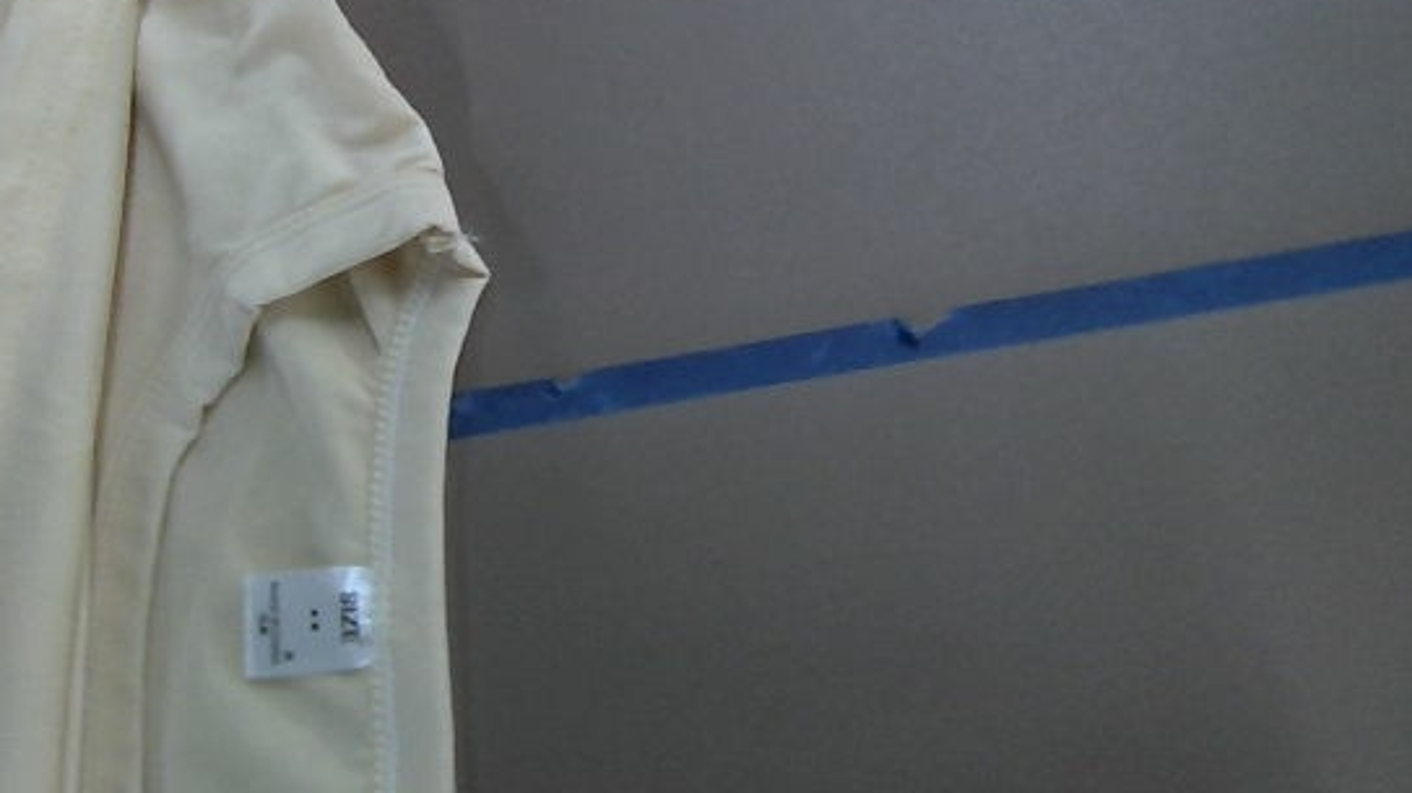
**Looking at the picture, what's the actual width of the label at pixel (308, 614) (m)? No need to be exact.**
0.03 m

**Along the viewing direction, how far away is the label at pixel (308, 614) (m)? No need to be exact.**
0.24 m

